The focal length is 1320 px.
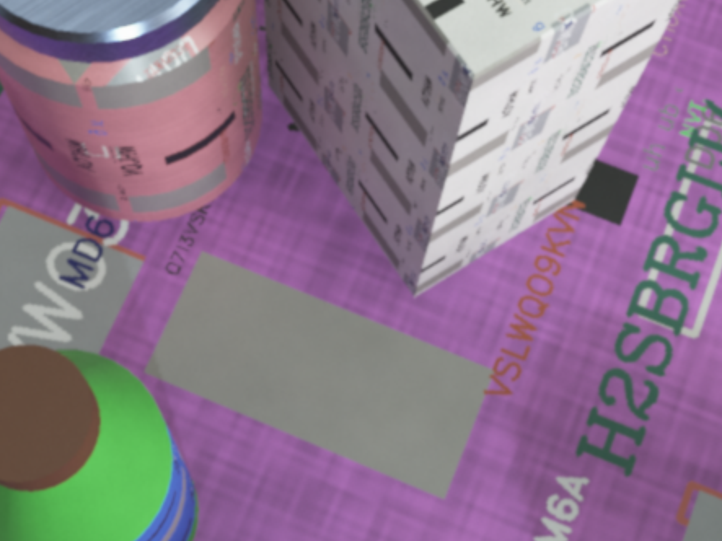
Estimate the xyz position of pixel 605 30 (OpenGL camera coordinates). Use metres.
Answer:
(0.059, 0.058, -0.321)

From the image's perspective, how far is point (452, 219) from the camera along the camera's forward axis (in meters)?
0.390

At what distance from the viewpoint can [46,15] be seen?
0.335 metres

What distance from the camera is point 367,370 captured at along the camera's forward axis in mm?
443

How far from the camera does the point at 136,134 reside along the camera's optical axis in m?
0.383

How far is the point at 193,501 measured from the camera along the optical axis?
403 millimetres

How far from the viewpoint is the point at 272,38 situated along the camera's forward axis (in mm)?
433

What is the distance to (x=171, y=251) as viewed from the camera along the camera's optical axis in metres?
0.453

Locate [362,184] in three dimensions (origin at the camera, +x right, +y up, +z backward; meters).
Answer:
(0.000, 0.028, -0.431)

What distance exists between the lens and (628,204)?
46.6cm

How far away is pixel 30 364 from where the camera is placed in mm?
282
